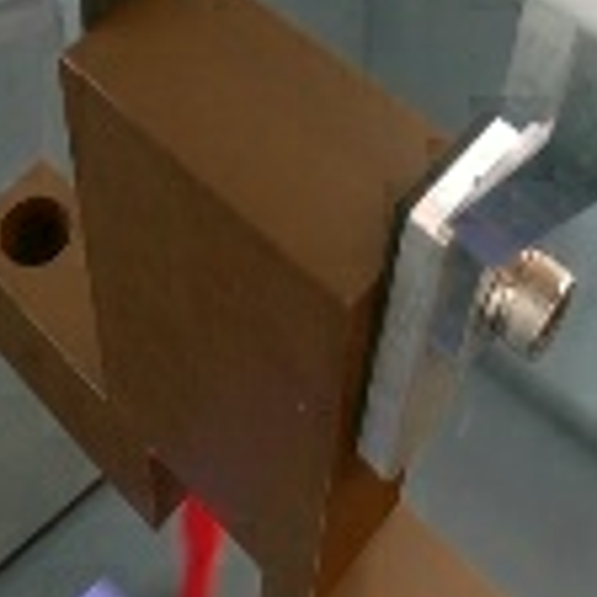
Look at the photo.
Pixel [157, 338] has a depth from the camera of 159 mm.
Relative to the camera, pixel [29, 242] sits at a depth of 235 mm.
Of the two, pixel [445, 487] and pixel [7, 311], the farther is pixel [445, 487].
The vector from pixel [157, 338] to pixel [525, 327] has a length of 74 mm.
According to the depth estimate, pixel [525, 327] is 111 mm from the camera.
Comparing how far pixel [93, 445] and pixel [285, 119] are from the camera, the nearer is pixel [285, 119].
